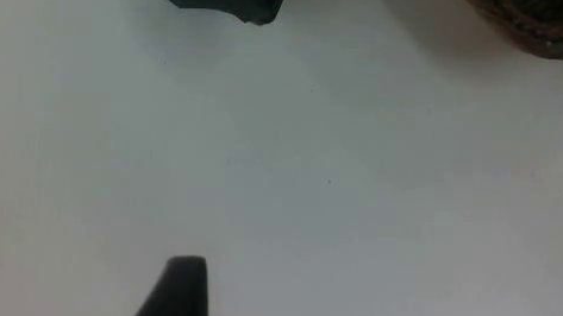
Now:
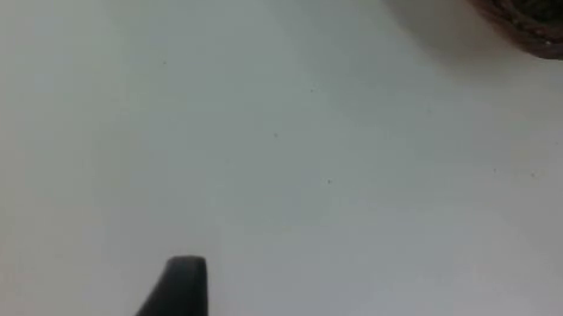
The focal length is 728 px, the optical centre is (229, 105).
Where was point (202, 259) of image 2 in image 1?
[202, 259]
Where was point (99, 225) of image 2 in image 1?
[98, 225]
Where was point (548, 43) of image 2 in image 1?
[548, 43]
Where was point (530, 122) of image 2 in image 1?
[530, 123]
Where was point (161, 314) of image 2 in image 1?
on the gripper
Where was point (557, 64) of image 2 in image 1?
[557, 64]
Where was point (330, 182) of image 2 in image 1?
[330, 182]
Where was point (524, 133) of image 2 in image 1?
[524, 133]
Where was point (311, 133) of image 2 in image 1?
[311, 133]
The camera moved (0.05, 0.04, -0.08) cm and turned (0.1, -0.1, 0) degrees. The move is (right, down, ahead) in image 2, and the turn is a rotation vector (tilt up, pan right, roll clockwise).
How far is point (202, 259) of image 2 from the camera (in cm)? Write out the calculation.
Same point in image 1: (202, 259)
Lens distortion: small
Corrected for the turn = (202, 259) rotated by (-0.1, 0.1, 0) degrees = (203, 260)
Shift in x = 203 - 202 = 1 px, too small to triangulate
Estimated depth: about 38.7 cm
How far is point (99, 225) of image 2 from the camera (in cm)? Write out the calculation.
Same point in image 1: (98, 225)
Lens distortion: small
Corrected for the turn = (98, 225) rotated by (-0.1, 0.1, 0) degrees = (99, 226)
Shift in y = 226 - 225 = 1 px, too small to triangulate
Estimated depth: about 39.8 cm
